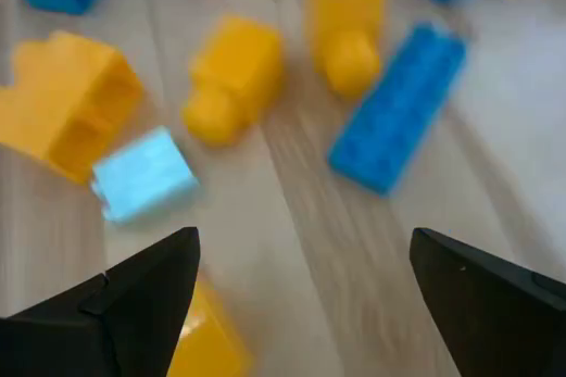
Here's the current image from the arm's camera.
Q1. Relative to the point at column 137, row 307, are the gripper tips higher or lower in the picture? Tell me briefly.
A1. In the picture, the gripper tips appear higher than the point at column 137, row 307.

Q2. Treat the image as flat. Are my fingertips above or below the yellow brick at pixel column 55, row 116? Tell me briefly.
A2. The fingertips appear below the yellow brick at pixel column 55, row 116 in the image.

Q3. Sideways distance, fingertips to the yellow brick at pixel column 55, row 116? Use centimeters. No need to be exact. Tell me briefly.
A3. 11 cm left, approximately.

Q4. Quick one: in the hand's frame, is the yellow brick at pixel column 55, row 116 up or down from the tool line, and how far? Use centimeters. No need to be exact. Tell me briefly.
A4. Go 3 cm up.

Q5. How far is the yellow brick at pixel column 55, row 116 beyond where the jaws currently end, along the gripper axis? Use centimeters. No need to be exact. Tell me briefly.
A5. Close to 6 cm.

